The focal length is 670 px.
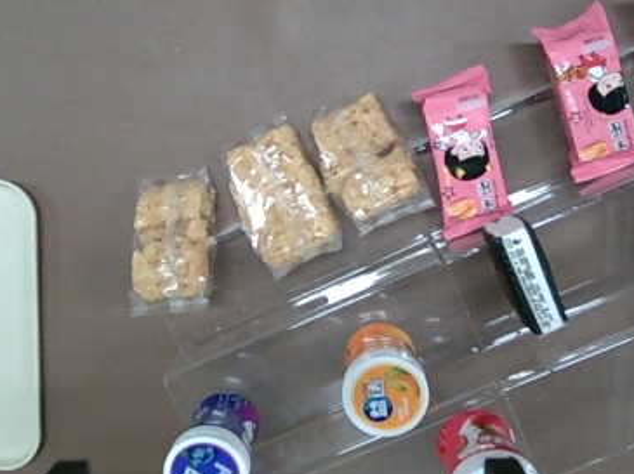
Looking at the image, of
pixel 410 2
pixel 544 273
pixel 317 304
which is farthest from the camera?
pixel 317 304

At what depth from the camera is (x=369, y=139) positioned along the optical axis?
0.534 m

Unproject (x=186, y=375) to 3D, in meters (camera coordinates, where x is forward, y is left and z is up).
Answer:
(0.607, 0.117, -0.125)

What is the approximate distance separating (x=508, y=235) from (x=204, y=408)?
0.248m

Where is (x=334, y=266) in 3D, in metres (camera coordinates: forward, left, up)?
(0.581, -0.015, -0.025)

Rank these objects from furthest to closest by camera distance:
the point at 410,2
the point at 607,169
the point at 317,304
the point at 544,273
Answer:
the point at 317,304 > the point at 410,2 > the point at 607,169 > the point at 544,273

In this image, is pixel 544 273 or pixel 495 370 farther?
pixel 495 370

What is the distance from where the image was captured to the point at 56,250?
1.965 feet

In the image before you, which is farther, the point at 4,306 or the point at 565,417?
the point at 4,306

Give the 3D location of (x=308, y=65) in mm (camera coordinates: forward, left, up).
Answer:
(564, 7, 145)

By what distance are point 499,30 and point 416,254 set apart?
0.200 meters

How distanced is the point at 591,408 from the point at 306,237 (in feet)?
0.943

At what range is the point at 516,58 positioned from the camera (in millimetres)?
552

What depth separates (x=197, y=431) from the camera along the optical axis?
0.442m

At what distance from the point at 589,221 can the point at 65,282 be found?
1.517 feet

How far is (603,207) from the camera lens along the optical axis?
562mm

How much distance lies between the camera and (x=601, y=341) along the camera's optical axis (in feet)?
1.832

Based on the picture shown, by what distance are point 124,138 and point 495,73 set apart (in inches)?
12.64

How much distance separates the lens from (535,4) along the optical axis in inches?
21.47

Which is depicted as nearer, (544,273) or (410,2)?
(544,273)

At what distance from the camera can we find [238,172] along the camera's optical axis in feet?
1.820

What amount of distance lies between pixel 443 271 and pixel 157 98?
0.287m

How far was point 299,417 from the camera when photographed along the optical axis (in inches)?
23.75
